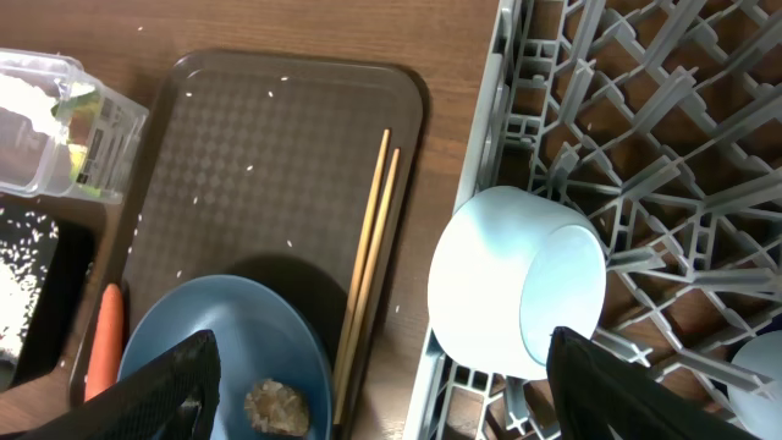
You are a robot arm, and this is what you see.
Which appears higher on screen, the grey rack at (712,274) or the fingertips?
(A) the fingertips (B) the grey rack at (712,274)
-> B
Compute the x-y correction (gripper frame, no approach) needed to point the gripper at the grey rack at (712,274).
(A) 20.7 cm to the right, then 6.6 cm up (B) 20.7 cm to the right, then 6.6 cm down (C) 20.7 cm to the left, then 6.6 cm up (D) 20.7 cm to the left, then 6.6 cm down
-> B
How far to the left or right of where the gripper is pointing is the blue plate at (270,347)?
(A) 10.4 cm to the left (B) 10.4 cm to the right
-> A
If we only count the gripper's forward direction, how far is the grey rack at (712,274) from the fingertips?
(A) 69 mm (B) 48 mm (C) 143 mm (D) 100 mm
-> C
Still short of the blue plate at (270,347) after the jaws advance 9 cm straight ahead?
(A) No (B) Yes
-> B
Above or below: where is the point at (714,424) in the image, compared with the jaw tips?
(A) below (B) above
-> A
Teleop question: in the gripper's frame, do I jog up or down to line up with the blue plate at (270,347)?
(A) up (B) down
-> B
